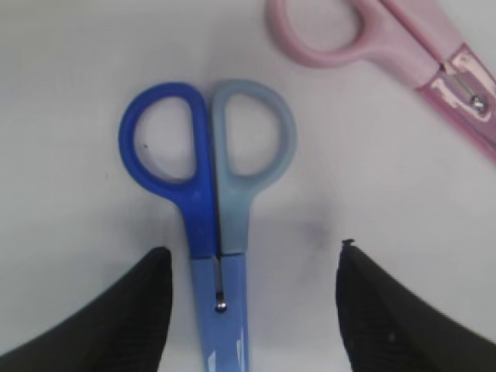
Were the photo printed and hung upside down on a wall, which of the blue scissors at pixel [213, 210] or the pink scissors at pixel [403, 39] would be seen nearer the ceiling? Return JSON.

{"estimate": "the blue scissors"}

In Hebrew reading order, which of the blue scissors at pixel [213, 210] or the pink scissors at pixel [403, 39] would be read last? Return JSON.

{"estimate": "the blue scissors"}

An arm moving in from the image's right side grabs the first object it reaches horizontally. Which is it, the blue scissors at pixel [213, 210] or the pink scissors at pixel [403, 39]? Return JSON.

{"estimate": "the pink scissors"}

Which of the blue scissors at pixel [213, 210] or the pink scissors at pixel [403, 39] leaves more empty space between itself and the top of the image? Return JSON.

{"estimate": "the blue scissors"}

